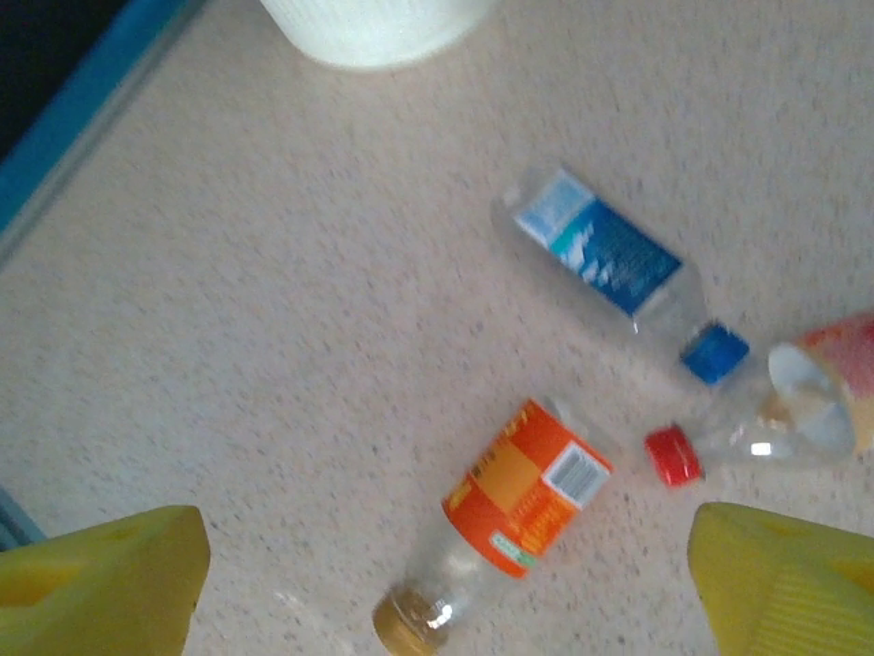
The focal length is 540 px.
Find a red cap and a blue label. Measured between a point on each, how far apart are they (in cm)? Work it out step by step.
Red cap: pixel (669, 447), depth ≈ 26.9 cm
Blue label: pixel (617, 260), depth ≈ 28.6 cm
Gap in the image plane ≈ 9.9 cm
Depth gap = 28.6 - 26.9 = 1.7 cm
Distance = √(gap in the image plane² + depth gap²) = √(9.9² + 1.7²) = 10.0 cm
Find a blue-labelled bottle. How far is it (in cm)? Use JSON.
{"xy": [650, 287], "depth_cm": 27.8}
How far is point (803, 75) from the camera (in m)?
0.347
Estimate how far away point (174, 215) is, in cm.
43.6
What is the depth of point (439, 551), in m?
0.320
